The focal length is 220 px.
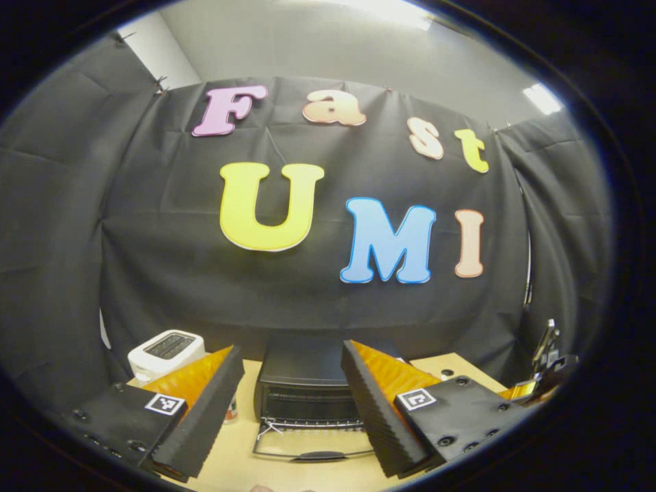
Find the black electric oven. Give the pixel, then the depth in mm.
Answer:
(305, 383), 332 mm

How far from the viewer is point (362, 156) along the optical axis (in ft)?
2.41

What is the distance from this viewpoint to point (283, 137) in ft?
2.26

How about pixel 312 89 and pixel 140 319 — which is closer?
pixel 140 319

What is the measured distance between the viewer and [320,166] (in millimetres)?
715

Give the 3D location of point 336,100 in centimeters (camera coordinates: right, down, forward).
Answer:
(7.2, -68.9, 72.5)

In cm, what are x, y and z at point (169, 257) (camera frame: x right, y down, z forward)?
(-53.1, 4.3, 59.6)

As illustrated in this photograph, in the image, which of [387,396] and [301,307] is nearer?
[387,396]

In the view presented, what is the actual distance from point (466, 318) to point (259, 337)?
86.9 cm

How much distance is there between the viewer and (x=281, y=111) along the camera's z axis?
0.69 meters

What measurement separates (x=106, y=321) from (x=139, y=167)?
78.6 centimetres

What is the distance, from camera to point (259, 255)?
26.23 inches

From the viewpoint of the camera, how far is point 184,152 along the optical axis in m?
0.62

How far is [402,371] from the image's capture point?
0.10 m

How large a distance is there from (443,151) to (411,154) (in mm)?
198

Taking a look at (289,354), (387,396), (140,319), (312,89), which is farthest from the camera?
(312,89)

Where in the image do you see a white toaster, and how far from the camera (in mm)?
(166, 348), 380 mm

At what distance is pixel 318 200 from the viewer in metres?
0.71

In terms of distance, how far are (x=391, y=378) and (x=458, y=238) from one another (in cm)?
88.4
